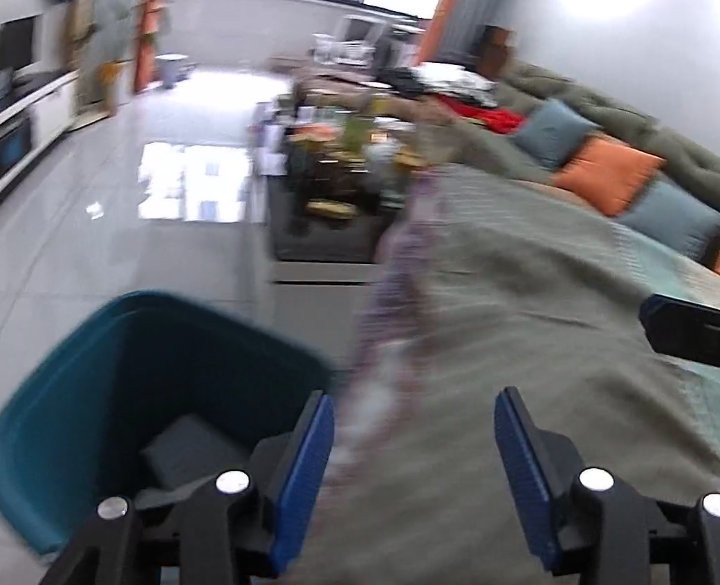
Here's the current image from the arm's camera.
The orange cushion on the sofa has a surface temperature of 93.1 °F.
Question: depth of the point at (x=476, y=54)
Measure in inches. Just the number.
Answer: 125.2

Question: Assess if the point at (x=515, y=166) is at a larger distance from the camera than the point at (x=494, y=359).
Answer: yes

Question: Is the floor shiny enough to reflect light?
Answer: Yes, it is.

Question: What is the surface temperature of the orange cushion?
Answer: 93.1 °F

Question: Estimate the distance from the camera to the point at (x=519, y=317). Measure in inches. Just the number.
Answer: 10.2

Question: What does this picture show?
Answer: It shows a living room seen past a gripper's fingers, with a teal bin, a cloth-covered piece of furniture, a cluttered table and a sofa with cushions.

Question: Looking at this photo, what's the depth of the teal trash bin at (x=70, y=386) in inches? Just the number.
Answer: 8.9

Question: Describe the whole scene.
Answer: A gripper with blue-lined fingers is held over a grey-green cloth, beside an open teal bin with a dark grey object inside. Beyond it is a table crowded with jars and other items, with a green sofa holding cushions on the right. A shiny tiled floor stretches away on the left, past a white cabinet, toward the bright far end of the room.

